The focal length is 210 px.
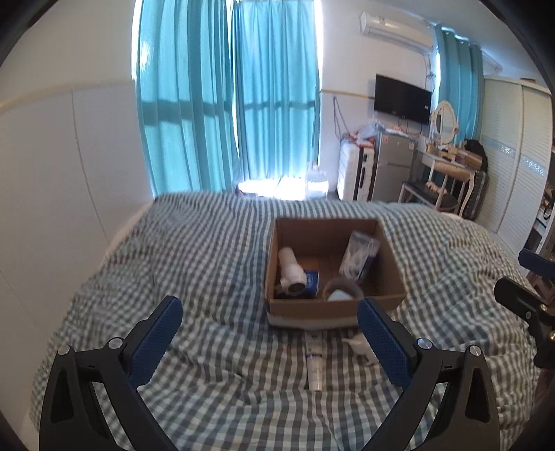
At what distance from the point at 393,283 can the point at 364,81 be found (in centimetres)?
227.2

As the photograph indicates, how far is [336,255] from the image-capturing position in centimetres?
46.5

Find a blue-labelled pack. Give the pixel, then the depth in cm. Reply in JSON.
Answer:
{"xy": [312, 282], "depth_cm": 38.9}

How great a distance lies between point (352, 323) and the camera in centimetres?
31.3

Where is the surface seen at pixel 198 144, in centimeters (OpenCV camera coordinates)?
(-50.4, -67.0, 136.1)

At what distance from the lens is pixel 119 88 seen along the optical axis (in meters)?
0.481

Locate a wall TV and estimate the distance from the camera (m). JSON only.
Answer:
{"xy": [402, 99], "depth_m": 1.562}

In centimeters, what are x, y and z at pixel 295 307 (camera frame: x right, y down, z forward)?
(3.6, 9.4, 28.0)

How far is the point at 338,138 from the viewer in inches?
80.21

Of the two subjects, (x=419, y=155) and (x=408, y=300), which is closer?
(x=408, y=300)

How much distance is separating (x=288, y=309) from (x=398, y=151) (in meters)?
2.042

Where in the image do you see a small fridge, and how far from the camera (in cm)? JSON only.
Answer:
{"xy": [394, 167], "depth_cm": 172.9}

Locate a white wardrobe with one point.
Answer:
(513,156)

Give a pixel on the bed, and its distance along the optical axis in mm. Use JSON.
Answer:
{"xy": [194, 264], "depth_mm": 438}

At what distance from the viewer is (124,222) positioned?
2.200 ft

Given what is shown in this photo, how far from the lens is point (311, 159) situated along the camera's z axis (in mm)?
2309

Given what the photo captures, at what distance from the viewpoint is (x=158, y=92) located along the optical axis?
32.11 inches

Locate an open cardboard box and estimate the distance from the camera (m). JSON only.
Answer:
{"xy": [278, 305], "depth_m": 0.281}

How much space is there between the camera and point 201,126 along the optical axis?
4.267 ft

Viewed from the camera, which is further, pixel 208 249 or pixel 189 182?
pixel 189 182

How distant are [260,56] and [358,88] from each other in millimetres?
1090

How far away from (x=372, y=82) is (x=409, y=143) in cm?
75.8

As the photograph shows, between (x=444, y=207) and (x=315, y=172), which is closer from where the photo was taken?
(x=444, y=207)
